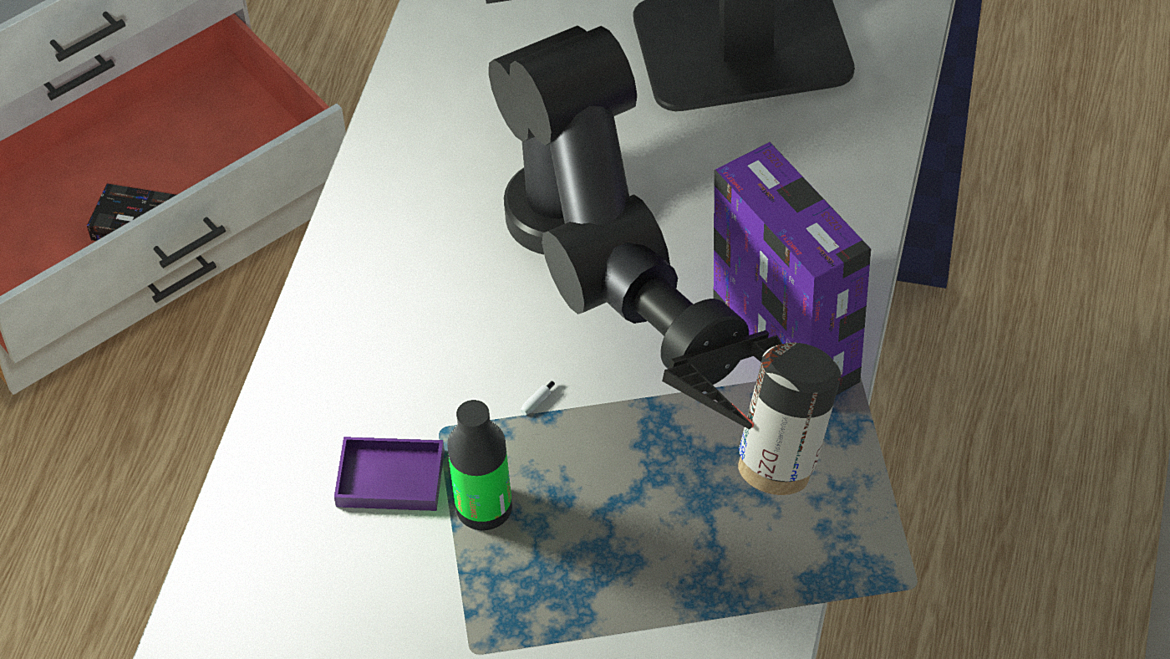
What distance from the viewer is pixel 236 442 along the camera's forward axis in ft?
7.923

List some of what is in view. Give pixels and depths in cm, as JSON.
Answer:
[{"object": "tray", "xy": [389, 473], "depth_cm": 238.1}, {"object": "box", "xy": [789, 259], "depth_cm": 228.2}]

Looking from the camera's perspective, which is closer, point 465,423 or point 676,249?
point 465,423

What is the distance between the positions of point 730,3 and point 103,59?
112.0 centimetres

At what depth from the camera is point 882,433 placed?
353.7 centimetres

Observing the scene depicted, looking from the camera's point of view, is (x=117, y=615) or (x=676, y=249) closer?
(x=676, y=249)

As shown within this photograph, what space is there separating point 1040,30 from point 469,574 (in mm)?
2035

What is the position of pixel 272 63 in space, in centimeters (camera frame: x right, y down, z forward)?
(-44.5, -37.8, 354.0)

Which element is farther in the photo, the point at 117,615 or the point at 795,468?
the point at 117,615

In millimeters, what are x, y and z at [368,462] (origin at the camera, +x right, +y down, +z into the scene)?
(-207, 128, 2390)

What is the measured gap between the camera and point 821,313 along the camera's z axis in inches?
90.62

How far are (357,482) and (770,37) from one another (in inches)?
27.13

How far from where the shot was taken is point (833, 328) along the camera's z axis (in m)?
2.332

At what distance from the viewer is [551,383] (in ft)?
7.987

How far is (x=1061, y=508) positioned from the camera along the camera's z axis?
344.7 centimetres

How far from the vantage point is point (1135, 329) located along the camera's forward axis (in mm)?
3636

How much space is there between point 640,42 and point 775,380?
0.691m

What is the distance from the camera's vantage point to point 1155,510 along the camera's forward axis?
135.39 inches
